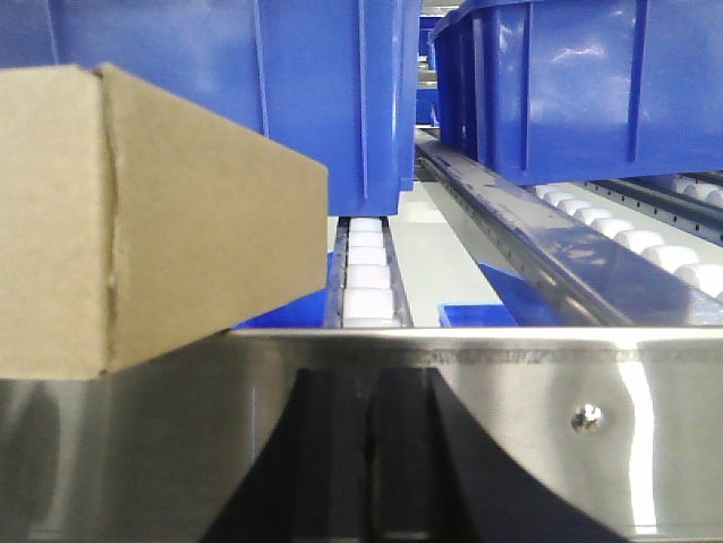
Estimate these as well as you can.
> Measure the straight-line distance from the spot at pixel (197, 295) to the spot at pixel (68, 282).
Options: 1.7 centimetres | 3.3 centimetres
3.3 centimetres
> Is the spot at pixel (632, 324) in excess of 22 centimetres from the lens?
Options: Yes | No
No
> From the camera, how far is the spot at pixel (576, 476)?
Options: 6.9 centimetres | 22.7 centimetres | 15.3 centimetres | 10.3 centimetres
15.3 centimetres
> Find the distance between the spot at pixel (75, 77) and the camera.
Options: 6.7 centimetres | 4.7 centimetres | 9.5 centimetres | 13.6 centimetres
9.5 centimetres
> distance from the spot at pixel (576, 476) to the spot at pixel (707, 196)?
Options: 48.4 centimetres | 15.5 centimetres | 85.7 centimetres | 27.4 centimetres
48.4 centimetres
